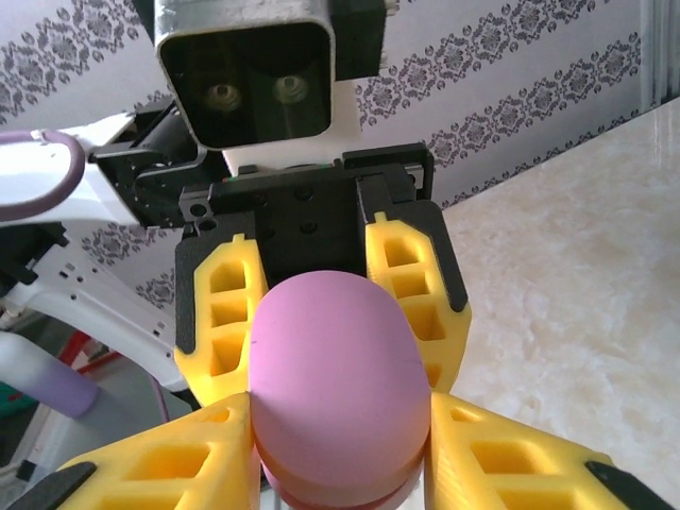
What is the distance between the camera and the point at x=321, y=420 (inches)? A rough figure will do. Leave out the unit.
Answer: 3
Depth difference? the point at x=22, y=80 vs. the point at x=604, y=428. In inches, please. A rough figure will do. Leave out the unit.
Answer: 8
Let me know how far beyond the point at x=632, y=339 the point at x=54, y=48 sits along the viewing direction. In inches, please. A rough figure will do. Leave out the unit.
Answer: 5
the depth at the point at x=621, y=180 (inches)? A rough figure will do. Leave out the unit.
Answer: 23
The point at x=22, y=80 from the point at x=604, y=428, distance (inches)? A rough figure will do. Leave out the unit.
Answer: 33
